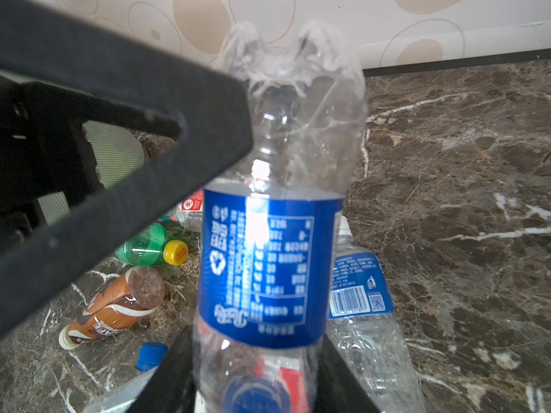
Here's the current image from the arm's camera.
<question>After spinning the image a full circle, would the green bottle at x=151, y=247 lie left or right of centre?
(A) right
(B) left</question>
<answer>(B) left</answer>
<question>If the yellow cap at x=176, y=251 were pushed to the right in the image, would it end up nearer the photo's centre?
(A) no
(B) yes</question>
<answer>(B) yes</answer>
